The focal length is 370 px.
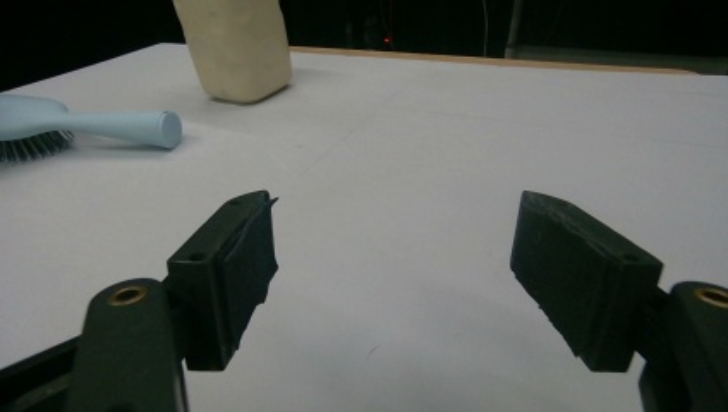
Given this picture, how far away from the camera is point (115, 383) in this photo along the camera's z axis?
1.92 inches

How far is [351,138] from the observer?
304mm

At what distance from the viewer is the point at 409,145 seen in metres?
0.288

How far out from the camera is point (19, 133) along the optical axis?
0.299 metres

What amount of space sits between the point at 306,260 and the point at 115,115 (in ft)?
0.748

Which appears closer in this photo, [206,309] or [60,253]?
[206,309]

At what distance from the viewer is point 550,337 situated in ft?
0.491

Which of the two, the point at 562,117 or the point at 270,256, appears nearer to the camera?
the point at 270,256

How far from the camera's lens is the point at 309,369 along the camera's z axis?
0.482 ft

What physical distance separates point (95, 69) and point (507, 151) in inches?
23.76

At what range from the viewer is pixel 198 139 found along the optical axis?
1.069 ft

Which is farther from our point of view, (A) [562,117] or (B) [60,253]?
(A) [562,117]

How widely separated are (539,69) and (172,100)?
1.339 feet

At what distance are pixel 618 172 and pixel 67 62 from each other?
3.966ft

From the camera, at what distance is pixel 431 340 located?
15.3cm

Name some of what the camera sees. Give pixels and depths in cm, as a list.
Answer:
- cup (236,47): 34.4 cm
- brush (121,124): 30.0 cm

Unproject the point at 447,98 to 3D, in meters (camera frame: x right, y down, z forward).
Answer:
(0.082, -0.104, 0.358)

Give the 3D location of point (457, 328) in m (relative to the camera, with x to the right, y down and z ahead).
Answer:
(0.040, 0.051, 0.156)
